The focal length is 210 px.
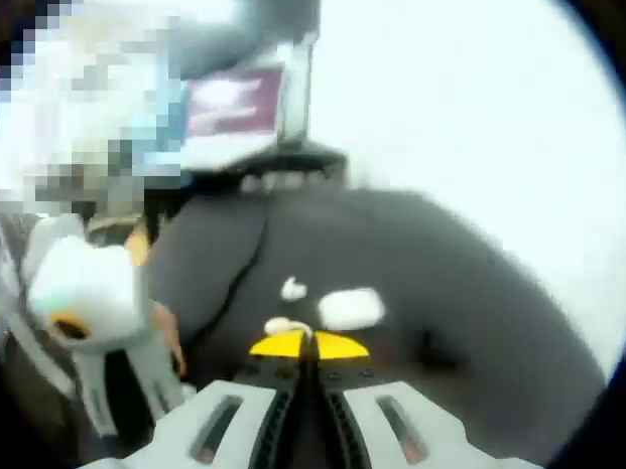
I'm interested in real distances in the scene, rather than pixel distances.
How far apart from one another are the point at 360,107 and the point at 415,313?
3.601 ft

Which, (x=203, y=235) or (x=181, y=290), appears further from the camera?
(x=203, y=235)

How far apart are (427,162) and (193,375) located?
0.770 m

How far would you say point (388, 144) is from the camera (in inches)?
32.18

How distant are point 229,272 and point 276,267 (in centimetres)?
6.6

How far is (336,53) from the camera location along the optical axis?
1094 mm

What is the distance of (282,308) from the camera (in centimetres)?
22.6

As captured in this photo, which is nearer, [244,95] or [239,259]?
[239,259]

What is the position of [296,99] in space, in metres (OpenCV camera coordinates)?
(-0.162, -1.408, 1.890)

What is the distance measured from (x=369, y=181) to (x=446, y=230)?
665 mm

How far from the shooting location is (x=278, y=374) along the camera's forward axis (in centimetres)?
6.8

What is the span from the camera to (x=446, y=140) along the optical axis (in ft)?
1.645

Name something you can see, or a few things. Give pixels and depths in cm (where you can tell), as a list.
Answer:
- monitor (235, 102): 54.5 cm
- small white earphone (283, 325)
- shut white case (350, 308): 21.1 cm

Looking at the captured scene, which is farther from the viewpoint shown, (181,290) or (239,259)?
(239,259)

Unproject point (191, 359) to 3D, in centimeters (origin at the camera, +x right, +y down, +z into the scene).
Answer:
(-11.5, 11.9, 15.1)

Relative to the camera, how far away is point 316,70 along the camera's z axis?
1580 millimetres

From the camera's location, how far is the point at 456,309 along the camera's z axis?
0.221m

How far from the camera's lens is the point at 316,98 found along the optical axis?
1.672m
